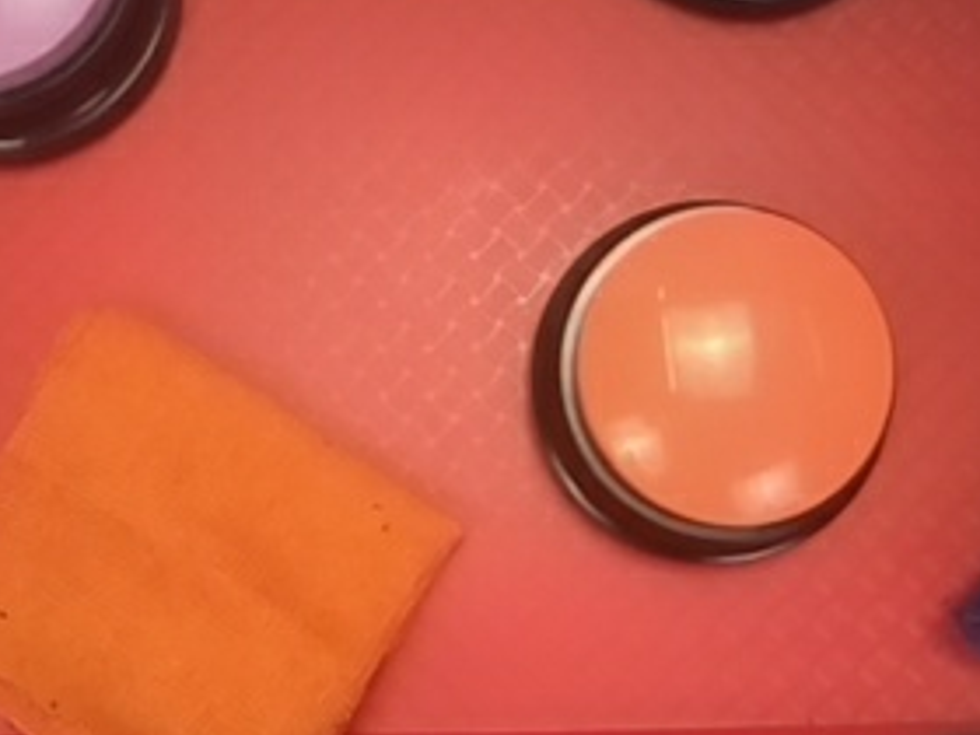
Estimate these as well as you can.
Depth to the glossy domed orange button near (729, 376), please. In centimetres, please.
roughly 25.5cm
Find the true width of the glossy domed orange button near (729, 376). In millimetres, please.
roughly 75mm
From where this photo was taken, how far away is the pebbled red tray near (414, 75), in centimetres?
roughly 29.1cm
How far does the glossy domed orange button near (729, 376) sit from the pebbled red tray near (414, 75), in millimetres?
roughly 114mm
